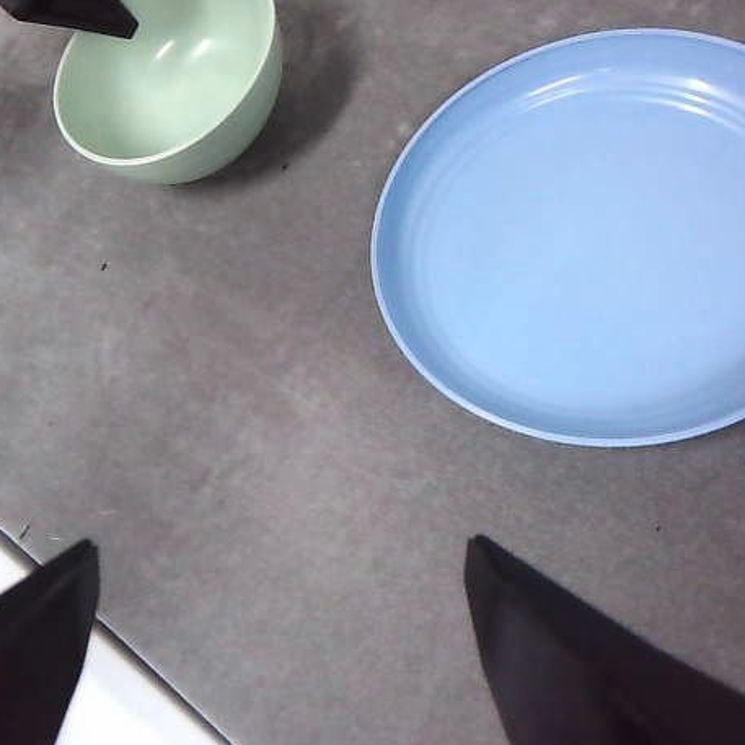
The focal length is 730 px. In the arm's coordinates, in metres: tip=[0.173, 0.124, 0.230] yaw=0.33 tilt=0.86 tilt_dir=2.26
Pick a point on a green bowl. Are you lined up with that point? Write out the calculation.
Green bowl: at (163, 103)
Where the gripper would land if it went straight down: (472, 656)
Offset right in the picture ≈ -0.154 m
Offset up in the picture ≈ 0.328 m
Picture right, in the arm's axes = (cos(yaw), sin(yaw)) = (cos(0.33), sin(0.33)) = (0.946, 0.324)
Picture up, in the arm's axes = (-sin(yaw), cos(yaw)) = (-0.324, 0.946)
Move = offset right × picture right + offset up × picture up = -0.154 × (0.946, 0.324) + 0.328 × (-0.324, 0.946) = (-0.252, 0.260) m
Goal = tip + move = (0.173, 0.124) + (-0.252, 0.260) = (-0.079, 0.384) m
Length of the move = √((-0.252)² + 0.260²) = 0.362 m
Lined up (within 0.02 m)? 0.362 ≥ 0.02, so no
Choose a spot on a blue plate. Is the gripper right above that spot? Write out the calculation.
Blue plate: at (581, 232)
Where the gripper would land if it went straight down: (472, 656)
Offset right in the picture ≈ 0.069 m
Offset up in the picture ≈ 0.183 m
Picture right, in the arm's axes = (cos(yaw), sin(yaw)) = (cos(0.33), sin(0.33)) = (0.946, 0.324)
Picture up, in the arm's axes = (-sin(yaw), cos(yaw)) = (-0.324, 0.946)
Move = offset right × picture right + offset up × picture up = 0.069 × (0.946, 0.324) + 0.183 × (-0.324, 0.946) = (0.006, 0.195) m
Goal = tip + move = (0.173, 0.124) + (0.006, 0.195) = (0.179, 0.319) m
Length of the move = √(0.006² + 0.195²) = 0.195 m
Lined up (within 0.02 m)? 0.195 ≥ 0.02, so no
